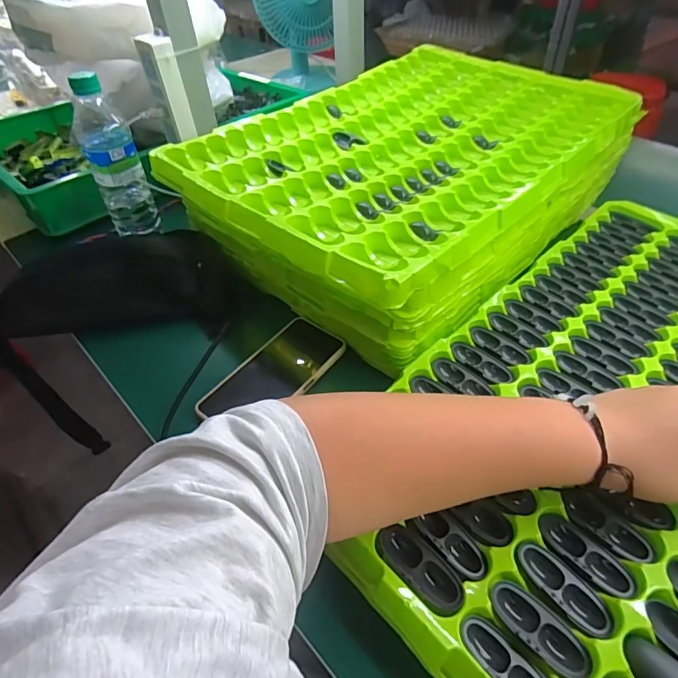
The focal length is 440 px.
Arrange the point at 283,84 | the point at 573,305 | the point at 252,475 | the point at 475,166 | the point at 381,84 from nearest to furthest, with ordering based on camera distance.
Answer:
the point at 252,475, the point at 573,305, the point at 475,166, the point at 381,84, the point at 283,84

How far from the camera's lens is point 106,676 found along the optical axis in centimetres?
12.7

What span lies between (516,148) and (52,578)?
622mm

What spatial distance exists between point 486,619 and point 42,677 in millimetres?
266

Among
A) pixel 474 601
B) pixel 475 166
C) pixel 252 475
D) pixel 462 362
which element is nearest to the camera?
pixel 252 475

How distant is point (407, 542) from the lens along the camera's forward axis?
32.3 centimetres

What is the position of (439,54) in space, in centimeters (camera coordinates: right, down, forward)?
(17.8, -50.6, 78.6)

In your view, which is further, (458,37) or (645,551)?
(458,37)

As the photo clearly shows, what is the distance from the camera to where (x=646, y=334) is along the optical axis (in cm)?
45.5

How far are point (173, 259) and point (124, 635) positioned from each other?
0.46m

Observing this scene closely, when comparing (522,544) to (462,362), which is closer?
(522,544)

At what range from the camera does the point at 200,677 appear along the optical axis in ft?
0.49

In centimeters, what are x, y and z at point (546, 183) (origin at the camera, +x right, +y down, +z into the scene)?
(23.2, -17.4, 49.4)

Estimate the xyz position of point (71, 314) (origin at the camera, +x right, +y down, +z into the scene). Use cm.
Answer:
(-33.7, -3.1, 55.6)

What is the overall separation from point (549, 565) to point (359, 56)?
0.86 meters

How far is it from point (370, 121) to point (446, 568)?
0.60 m

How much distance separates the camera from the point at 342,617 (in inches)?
13.07

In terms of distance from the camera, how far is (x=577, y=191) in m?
0.59

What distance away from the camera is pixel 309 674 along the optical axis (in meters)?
0.30

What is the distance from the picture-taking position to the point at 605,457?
0.28m

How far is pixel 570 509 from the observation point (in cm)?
33.9

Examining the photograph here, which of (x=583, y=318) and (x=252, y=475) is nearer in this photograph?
(x=252, y=475)

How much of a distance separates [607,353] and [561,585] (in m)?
0.23
